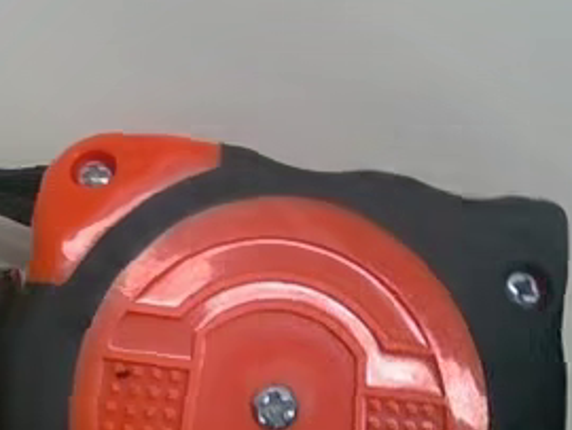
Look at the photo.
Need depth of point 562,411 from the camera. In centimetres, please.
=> Approximately 9.0 centimetres.
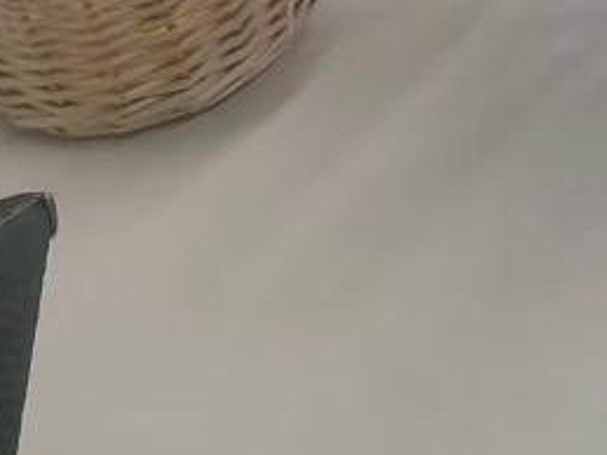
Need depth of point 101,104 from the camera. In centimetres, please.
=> Approximately 45.8 centimetres.
